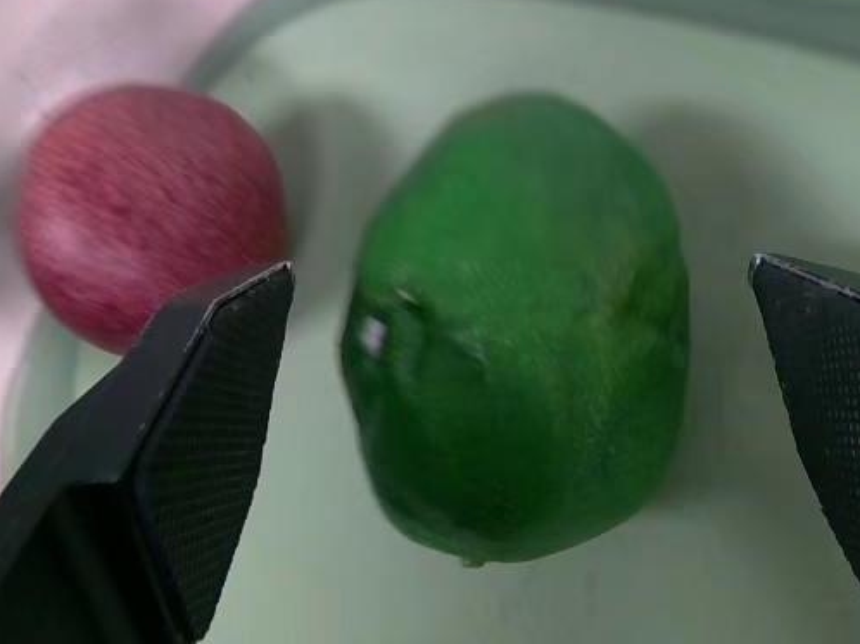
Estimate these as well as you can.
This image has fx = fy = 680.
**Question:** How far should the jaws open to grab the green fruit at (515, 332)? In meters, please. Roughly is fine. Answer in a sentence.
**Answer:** The green fruit at (515, 332) is roughly 0.05 meters across.

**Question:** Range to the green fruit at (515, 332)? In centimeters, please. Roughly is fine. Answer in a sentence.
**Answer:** Relative to the camera, the green fruit at (515, 332) sits at a depth of 9 centimeters.

